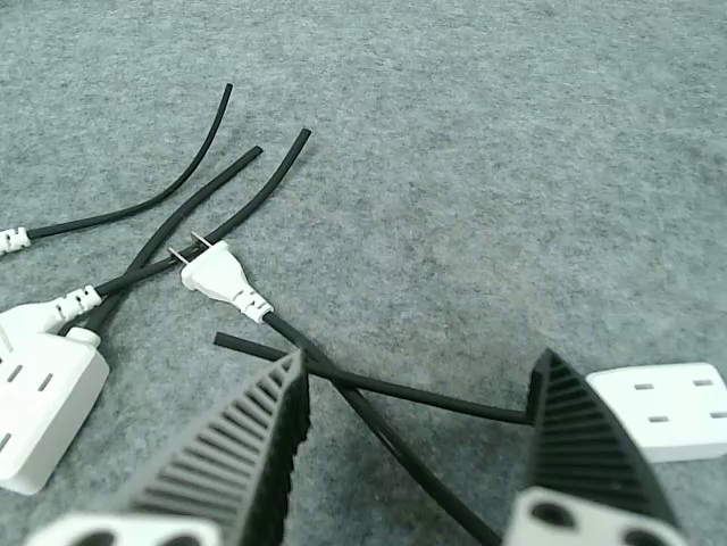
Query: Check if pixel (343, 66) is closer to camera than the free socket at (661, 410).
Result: Nope.
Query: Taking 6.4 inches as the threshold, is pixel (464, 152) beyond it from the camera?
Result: Yep.
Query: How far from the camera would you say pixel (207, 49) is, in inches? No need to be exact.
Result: 13 inches.
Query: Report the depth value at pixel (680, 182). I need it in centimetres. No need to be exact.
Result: 27 centimetres.
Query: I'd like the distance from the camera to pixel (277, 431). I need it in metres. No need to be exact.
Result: 0.10 metres.
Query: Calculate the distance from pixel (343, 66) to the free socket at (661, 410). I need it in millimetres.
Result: 261 millimetres.
